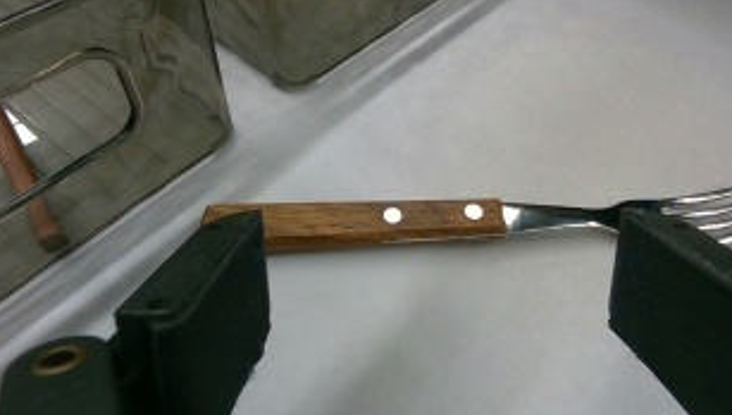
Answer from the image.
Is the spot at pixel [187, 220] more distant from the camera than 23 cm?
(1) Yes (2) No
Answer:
(2)
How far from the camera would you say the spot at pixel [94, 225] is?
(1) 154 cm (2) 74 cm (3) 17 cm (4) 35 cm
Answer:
(3)
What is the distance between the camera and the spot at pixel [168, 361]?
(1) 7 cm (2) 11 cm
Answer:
(1)
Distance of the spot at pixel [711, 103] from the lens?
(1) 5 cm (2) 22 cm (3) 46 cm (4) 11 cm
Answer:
(2)
